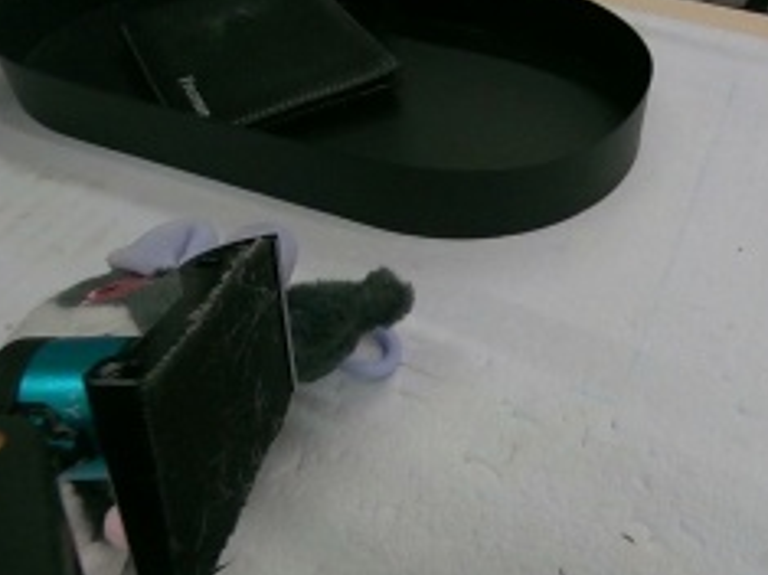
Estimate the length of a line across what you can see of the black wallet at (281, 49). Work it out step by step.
Real size ≈ 9.5 cm
Opposite edges: (145, 78), (365, 32)
Size in pixels = √((365 - 145)² + (78 - 32)²) = 225 px
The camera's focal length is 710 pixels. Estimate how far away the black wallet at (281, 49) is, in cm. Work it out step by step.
Depth = focal length · real size / size in pixels = 710 · 9.5 / 225 = 30.0 cm
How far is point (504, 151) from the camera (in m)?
0.284
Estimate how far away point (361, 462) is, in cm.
19.1
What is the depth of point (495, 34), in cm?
34.3
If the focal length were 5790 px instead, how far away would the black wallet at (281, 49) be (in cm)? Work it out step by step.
Depth = focal length · real size / size in pixels = 5790 · 9.5 / 225 = 244.5 cm
